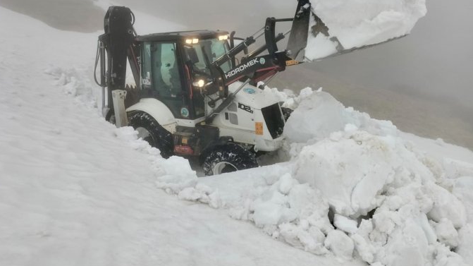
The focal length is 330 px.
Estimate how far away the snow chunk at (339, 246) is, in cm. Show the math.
Edge pixels: (339, 230), (339, 257)
Physical span: about 27.9 cm
Apparent span = 257 - 230 = 27 px
Depth = focal length * physical span / apparent span = 330 * 27.9 / 27 = 341.0 cm
